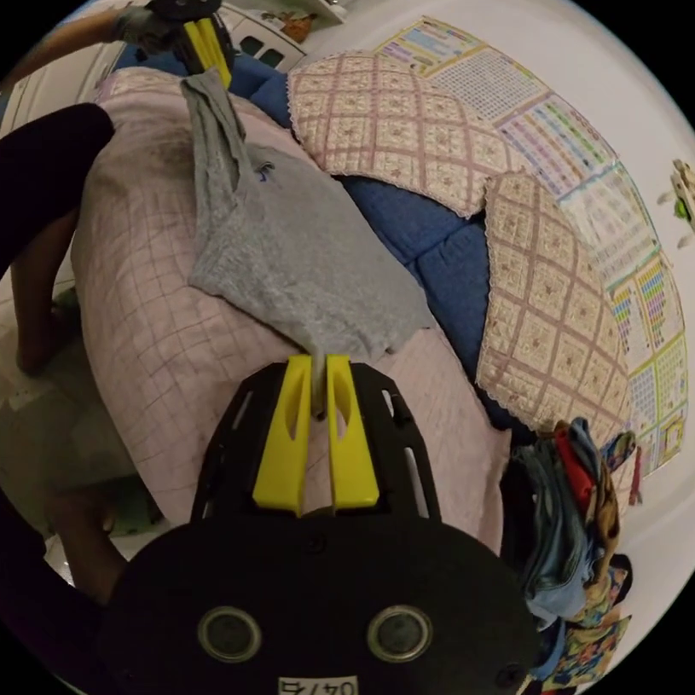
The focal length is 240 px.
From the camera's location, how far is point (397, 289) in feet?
1.67

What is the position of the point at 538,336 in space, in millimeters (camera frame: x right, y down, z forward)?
(569, -41, 584)

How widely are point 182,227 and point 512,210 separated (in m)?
0.87

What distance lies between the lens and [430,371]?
1.523 feet

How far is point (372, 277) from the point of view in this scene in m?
0.44

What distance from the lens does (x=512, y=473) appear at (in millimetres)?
448

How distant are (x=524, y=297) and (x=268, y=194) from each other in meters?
0.70

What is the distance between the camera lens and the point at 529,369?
592 mm

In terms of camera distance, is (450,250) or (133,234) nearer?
(133,234)

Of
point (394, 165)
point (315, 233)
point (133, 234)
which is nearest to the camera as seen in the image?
point (133, 234)

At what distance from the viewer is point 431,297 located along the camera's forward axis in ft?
2.28

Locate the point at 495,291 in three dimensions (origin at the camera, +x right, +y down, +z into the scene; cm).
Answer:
(41.8, -16.3, 60.1)

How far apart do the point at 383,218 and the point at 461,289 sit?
1.036 feet

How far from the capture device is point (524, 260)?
0.59 meters

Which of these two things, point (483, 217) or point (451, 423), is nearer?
point (451, 423)

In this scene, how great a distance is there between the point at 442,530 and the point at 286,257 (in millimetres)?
286

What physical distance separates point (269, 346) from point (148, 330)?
0.336 feet

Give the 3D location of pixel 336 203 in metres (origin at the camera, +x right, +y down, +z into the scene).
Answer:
(-0.023, -0.342, 0.513)

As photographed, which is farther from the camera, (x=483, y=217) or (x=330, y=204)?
(x=483, y=217)

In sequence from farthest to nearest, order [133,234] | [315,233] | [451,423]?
[451,423], [315,233], [133,234]

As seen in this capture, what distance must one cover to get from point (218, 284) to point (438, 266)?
65.7 cm

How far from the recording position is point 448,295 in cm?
66.2

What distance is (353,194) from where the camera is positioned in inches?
27.29
